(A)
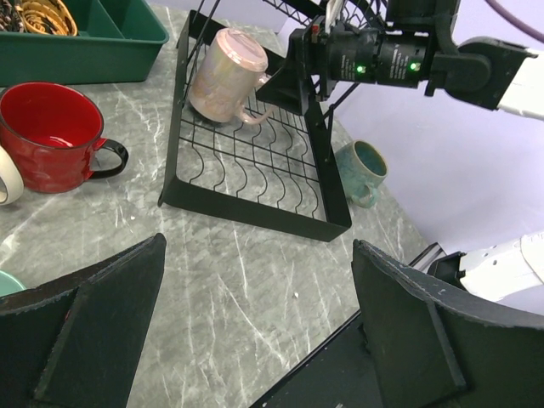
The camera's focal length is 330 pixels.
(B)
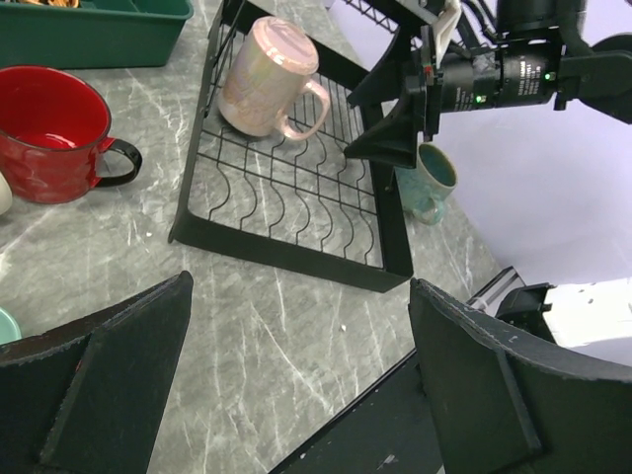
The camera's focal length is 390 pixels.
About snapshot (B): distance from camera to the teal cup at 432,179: 58.2 cm.
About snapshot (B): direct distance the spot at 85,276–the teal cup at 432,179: 46.9 cm.
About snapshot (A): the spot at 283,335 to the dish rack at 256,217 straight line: 16.0 cm.
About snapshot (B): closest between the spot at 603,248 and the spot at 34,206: The spot at 34,206.
